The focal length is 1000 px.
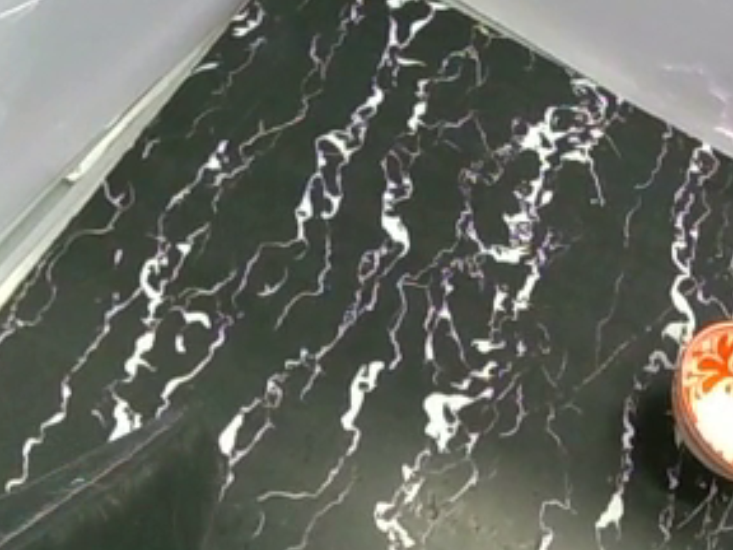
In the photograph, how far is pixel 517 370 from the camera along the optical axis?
65.8cm

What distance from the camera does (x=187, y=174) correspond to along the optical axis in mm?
680

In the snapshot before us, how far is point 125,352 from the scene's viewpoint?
604 mm

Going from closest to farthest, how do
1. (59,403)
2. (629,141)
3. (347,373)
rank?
(59,403) < (347,373) < (629,141)

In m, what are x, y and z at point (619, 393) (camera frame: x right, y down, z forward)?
(0.174, 0.081, 0.667)

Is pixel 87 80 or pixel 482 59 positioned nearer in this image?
pixel 87 80

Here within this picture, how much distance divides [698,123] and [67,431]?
1.798 ft

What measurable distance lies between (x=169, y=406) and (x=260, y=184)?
0.17 metres

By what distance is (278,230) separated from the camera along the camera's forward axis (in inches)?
26.49

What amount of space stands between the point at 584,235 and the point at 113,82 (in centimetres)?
34.0

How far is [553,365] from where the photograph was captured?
2.185 feet

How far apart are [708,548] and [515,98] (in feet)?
1.23

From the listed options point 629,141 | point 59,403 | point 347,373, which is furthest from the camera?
point 629,141

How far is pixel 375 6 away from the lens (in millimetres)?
804

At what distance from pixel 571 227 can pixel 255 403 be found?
0.905 feet

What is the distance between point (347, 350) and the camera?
63.7cm

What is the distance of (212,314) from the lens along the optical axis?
63.0cm

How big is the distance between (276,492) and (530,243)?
264 mm

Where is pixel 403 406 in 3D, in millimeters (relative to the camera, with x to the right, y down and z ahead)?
(24, 82, 626)

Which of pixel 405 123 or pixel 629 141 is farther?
pixel 629 141

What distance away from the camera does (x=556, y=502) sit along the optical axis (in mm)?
614

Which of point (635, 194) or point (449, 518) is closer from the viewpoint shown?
point (449, 518)

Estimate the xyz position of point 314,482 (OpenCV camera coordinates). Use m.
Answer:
(-0.029, 0.120, 0.587)
